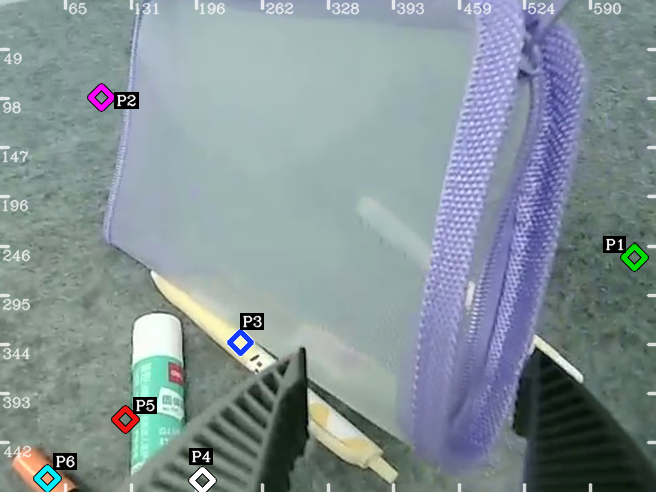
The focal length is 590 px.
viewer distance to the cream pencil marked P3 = 25.5 cm.
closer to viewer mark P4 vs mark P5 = Mark P4.
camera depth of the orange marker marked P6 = 20.9 cm.
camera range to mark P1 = 32.1 cm.
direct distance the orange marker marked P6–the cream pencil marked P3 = 8.6 cm.
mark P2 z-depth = 36.8 cm.
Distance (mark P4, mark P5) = 16.3 cm.
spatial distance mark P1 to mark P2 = 32.6 cm.
